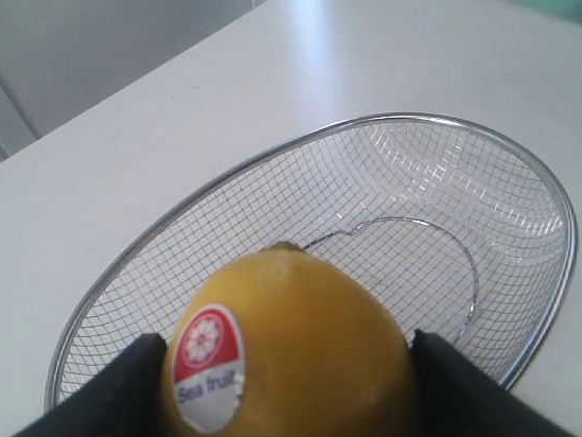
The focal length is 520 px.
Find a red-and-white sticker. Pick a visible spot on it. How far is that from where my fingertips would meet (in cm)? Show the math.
Where the fingertips would meet: pixel (290, 370), depth ≈ 12.0 cm
Red-and-white sticker: pixel (208, 366), depth ≈ 9.4 cm
Ahead = object depth - fingertip depth = 9.4 - 12.0 = -2.6 cm
Right of the fingertips ≈ -1.5 cm
Down from the fingertips ≈ -0.7 cm
Distance = sqrt(ahead^2 + right^2 + down^2) = sqrt((-2.6)^2 + (-1.5)^2 + (-0.7)^2) = 3.1 cm
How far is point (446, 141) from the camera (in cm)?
35.1
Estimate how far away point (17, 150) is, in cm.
93.6
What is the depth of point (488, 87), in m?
0.469
